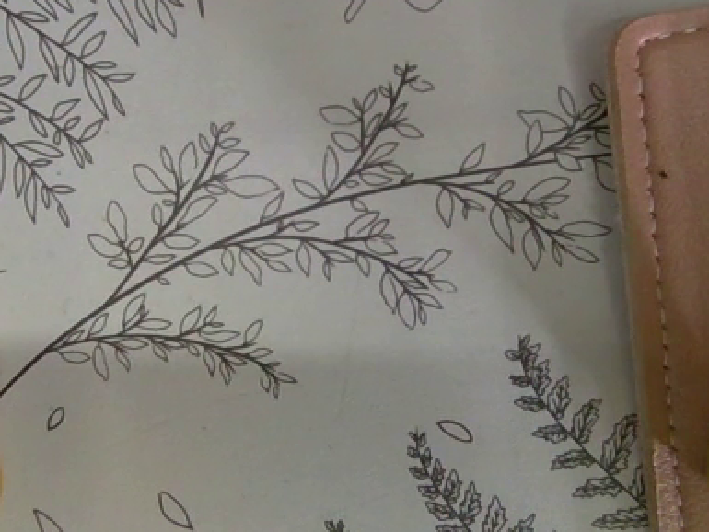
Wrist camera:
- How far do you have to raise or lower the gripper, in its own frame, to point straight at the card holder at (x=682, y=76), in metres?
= 0.045 up
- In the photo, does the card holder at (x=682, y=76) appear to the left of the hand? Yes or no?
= no
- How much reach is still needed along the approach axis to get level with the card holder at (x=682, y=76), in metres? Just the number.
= 0.018
